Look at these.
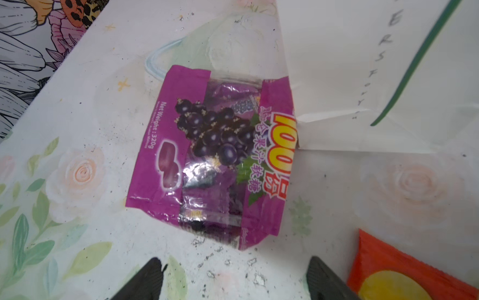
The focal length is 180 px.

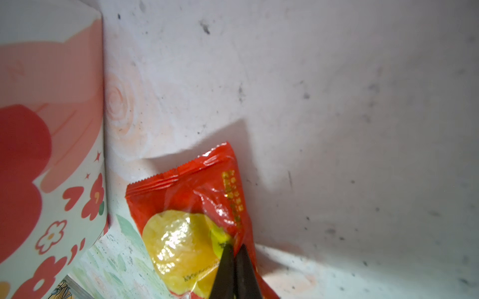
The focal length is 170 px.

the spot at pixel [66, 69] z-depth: 9.0 centimeters
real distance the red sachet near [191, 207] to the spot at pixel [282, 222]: 4.7 centimeters
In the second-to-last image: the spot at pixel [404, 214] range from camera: 16.8 centimeters
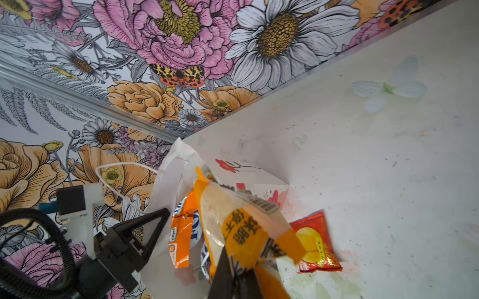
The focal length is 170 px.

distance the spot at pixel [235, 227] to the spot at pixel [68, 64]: 68.9 centimeters
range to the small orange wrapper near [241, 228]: 7.9 centimeters
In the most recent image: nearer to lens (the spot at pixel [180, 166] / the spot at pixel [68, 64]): the spot at pixel [180, 166]
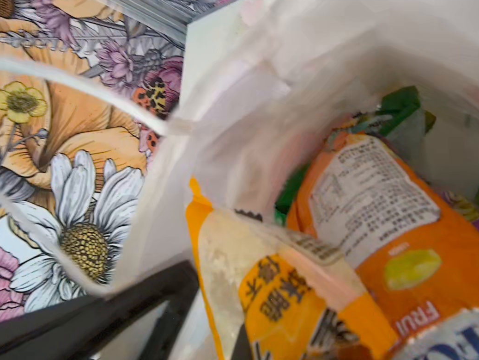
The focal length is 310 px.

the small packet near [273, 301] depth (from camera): 8.0 centimeters
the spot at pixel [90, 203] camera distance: 58.3 centimeters
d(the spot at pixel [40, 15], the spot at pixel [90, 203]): 30.0 centimeters
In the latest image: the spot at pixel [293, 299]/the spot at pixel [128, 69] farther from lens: the spot at pixel [128, 69]
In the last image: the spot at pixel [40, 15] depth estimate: 51.5 centimeters
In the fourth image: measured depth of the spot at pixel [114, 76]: 60.1 centimeters
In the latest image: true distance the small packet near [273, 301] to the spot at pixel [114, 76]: 61.4 centimeters
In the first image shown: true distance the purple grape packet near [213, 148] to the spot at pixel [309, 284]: 10.2 centimeters
